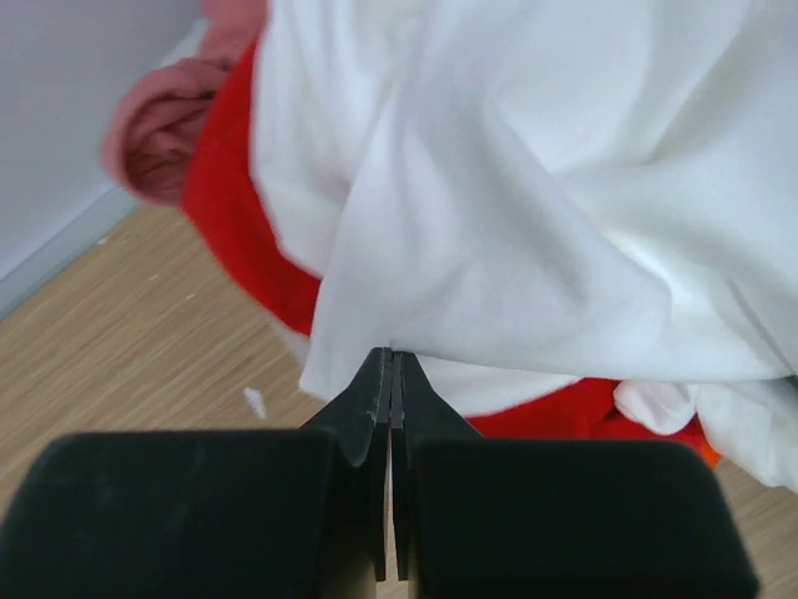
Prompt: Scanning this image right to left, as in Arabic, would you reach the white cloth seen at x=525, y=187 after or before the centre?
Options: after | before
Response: before

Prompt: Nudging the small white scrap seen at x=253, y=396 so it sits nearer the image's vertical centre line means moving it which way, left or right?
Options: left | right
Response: right

